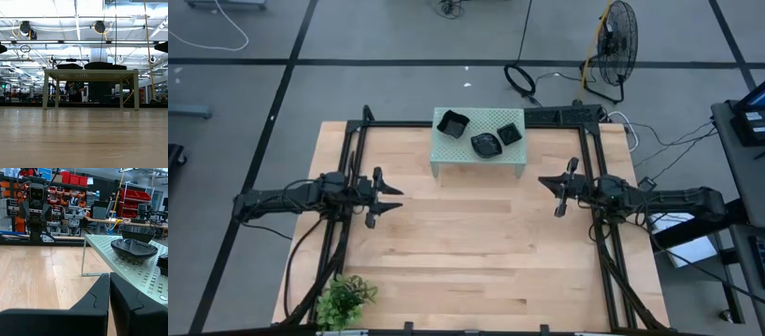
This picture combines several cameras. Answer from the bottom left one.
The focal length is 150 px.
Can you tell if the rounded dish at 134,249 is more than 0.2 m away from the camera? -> yep
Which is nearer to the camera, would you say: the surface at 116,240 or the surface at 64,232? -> the surface at 116,240
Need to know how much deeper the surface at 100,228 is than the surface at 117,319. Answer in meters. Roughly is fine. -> approximately 3.11 m
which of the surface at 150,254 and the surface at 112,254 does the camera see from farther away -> the surface at 112,254
